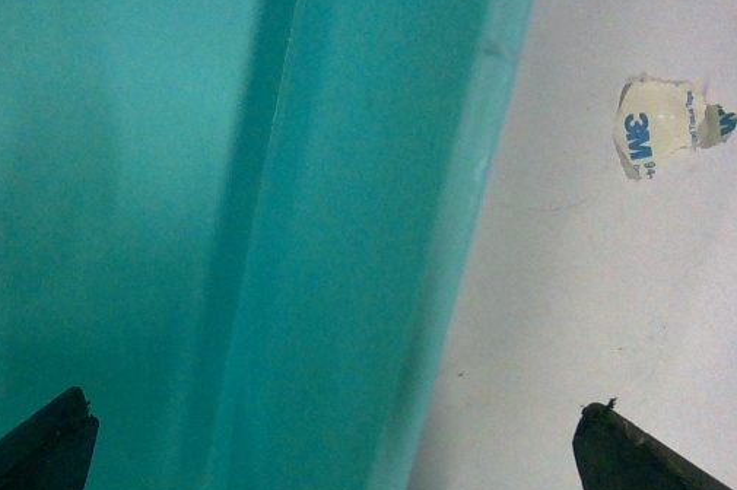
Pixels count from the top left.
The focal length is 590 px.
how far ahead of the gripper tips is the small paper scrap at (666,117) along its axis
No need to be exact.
~3 inches.
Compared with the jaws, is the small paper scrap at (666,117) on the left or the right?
Right.
